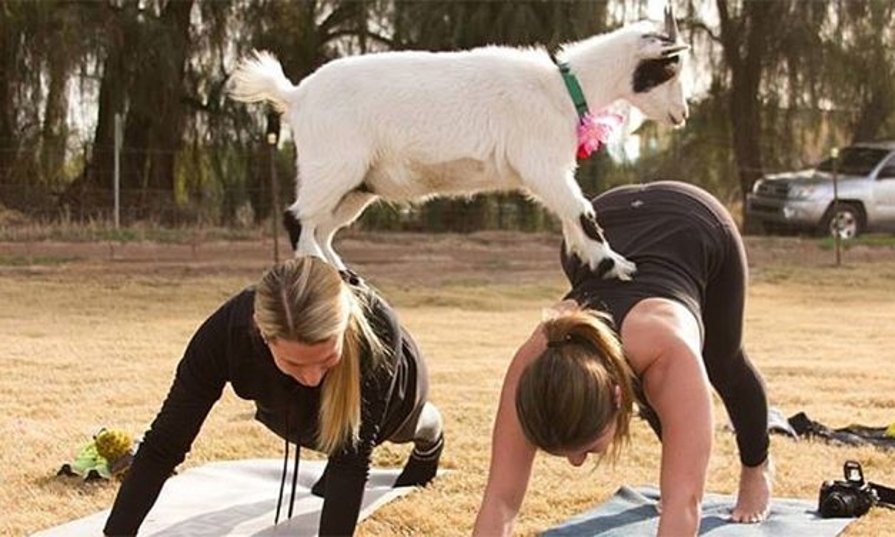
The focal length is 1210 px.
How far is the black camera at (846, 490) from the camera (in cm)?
341.0
